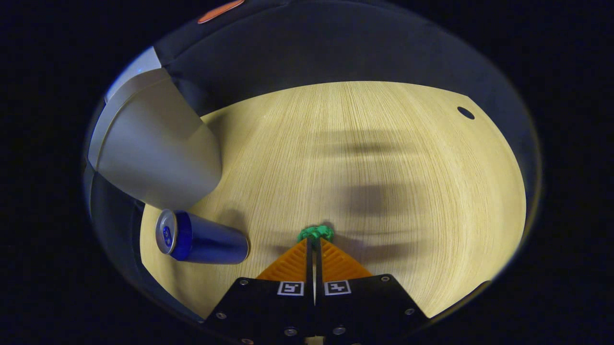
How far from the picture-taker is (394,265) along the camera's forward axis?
0.399ft

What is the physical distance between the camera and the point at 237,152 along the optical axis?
0.250 m

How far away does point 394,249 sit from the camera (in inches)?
5.15

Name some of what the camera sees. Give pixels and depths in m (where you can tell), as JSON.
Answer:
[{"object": "desktop", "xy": [384, 158], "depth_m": 0.183}, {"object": "crumpled paper", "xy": [315, 233], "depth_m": 0.145}, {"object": "bin", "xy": [153, 153]}]

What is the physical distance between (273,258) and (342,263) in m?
0.103

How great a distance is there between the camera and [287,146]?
227 mm

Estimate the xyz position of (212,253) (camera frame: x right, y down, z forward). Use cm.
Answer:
(-9.3, 8.5, 11.1)

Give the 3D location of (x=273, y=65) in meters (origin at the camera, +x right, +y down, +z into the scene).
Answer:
(-0.066, -0.242, 0.218)

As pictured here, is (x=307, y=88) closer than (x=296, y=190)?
No

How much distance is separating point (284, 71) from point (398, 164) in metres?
0.284

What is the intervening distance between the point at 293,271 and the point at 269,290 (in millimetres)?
28

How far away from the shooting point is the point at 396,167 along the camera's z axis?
174mm

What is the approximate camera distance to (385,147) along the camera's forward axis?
0.623ft

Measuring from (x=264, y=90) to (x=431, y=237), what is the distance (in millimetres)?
430

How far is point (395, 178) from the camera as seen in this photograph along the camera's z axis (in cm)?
16.9

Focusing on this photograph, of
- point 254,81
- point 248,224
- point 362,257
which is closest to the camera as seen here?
point 362,257

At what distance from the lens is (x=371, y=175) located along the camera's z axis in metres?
0.178

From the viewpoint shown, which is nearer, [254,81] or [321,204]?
[321,204]
